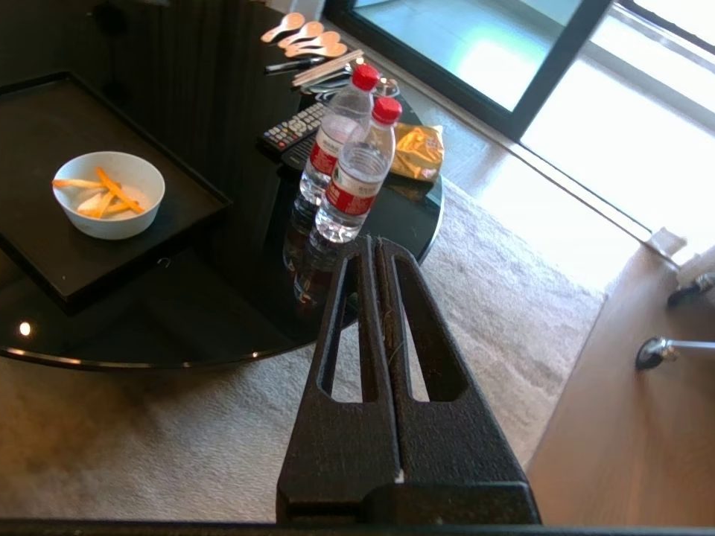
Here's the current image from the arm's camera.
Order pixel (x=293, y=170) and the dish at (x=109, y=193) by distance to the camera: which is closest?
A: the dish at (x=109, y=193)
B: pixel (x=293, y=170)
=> A
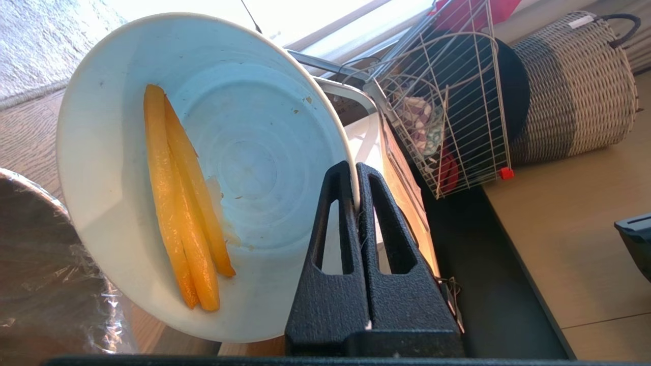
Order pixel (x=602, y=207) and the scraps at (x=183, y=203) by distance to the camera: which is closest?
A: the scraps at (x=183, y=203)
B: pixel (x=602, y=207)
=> A
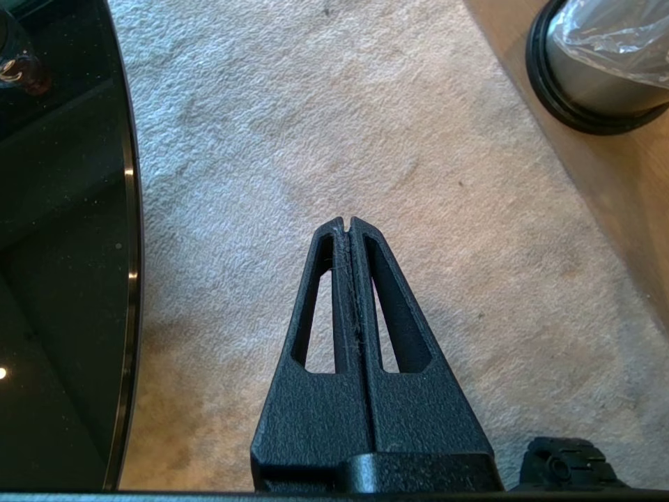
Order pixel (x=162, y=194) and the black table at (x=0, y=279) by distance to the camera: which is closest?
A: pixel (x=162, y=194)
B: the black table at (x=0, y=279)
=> B
